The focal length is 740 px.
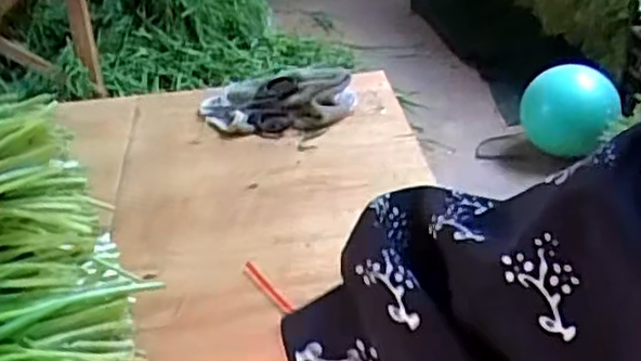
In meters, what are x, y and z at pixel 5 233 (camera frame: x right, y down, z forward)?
(-0.223, 0.038, 0.518)

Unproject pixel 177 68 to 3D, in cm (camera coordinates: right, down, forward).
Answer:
(-41.2, -32.1, 210.0)

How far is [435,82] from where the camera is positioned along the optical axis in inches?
97.17

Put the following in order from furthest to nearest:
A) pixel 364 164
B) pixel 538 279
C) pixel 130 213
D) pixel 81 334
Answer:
1. pixel 364 164
2. pixel 130 213
3. pixel 81 334
4. pixel 538 279

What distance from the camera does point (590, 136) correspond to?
6.342ft

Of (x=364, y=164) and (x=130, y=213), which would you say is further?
(x=364, y=164)

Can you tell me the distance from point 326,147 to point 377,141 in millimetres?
57

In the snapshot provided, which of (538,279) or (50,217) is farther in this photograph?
(50,217)

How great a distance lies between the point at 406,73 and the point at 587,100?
0.74 m

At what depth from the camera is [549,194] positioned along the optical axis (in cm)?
22.4

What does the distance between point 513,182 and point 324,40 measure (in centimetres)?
134.1

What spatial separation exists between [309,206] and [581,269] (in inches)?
19.56

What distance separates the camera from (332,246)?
626mm

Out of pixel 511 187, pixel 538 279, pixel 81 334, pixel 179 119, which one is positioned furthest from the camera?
pixel 511 187

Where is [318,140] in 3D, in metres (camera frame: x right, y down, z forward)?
(-0.002, -0.044, 0.802)

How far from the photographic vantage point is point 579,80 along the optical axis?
189.8 cm

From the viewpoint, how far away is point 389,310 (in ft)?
0.75

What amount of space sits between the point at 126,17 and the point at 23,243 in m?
1.69

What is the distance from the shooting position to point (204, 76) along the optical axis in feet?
7.10

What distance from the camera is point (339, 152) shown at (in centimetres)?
78.1

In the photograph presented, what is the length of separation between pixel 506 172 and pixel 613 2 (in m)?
0.91

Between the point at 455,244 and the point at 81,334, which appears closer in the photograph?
the point at 455,244

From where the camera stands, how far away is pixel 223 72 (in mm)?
2237
